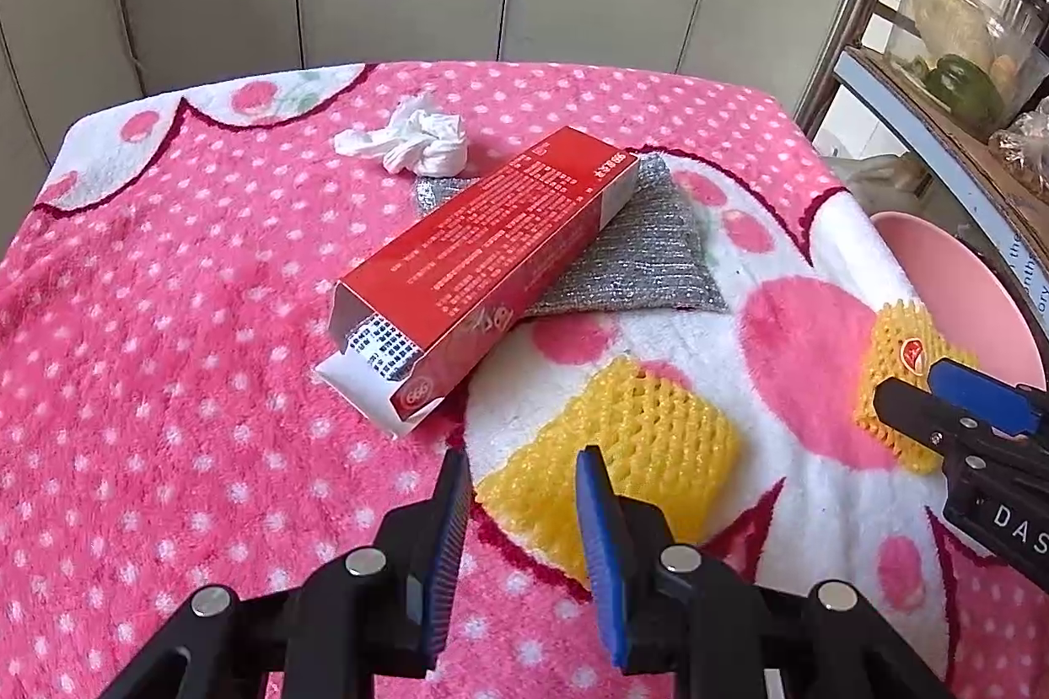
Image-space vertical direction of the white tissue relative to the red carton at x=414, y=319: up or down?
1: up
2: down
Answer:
1
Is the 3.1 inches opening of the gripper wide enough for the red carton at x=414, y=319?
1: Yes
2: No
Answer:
1
